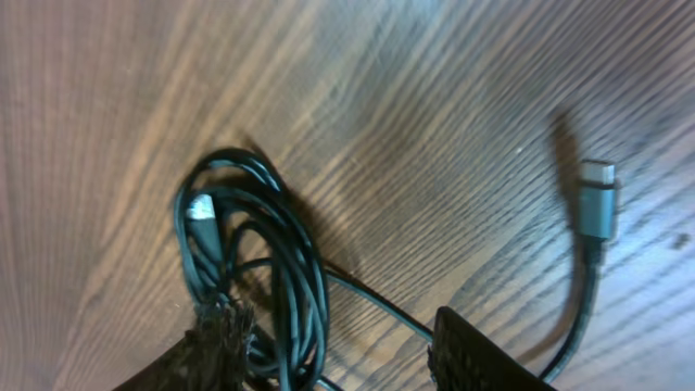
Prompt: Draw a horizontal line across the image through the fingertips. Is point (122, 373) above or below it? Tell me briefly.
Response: In the image, point (122, 373) is below the fingertips.

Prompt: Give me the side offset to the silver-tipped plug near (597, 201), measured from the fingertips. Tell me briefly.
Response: Roughly 0.08 metres right.

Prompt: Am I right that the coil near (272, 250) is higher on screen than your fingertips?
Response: Yes.

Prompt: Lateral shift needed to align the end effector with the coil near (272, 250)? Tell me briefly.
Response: Just about 0.04 metres left.

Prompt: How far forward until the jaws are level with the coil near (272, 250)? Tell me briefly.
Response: 0.07 metres.

